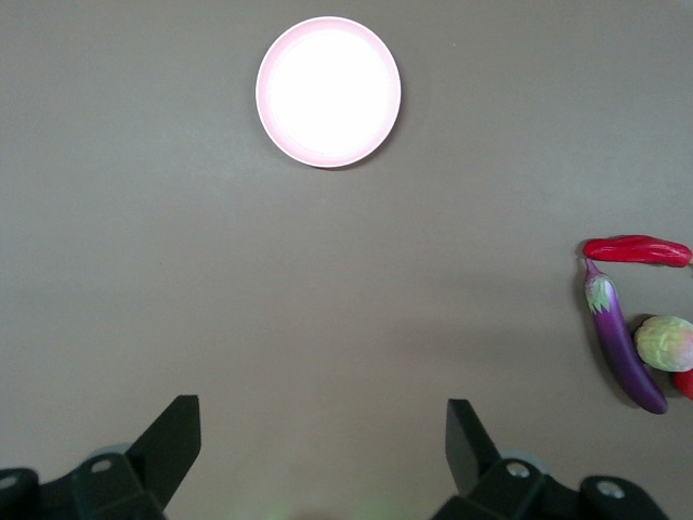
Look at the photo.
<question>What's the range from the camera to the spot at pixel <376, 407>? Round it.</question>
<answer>About 26 inches from the camera.</answer>
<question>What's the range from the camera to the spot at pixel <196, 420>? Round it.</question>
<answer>About 6 inches from the camera.</answer>
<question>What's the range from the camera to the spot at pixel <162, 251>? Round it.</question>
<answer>About 25 inches from the camera.</answer>
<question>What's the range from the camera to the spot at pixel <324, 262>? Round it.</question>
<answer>About 25 inches from the camera.</answer>
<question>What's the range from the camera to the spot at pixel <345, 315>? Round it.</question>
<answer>About 25 inches from the camera.</answer>
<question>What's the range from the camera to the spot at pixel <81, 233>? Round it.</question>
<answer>About 25 inches from the camera.</answer>
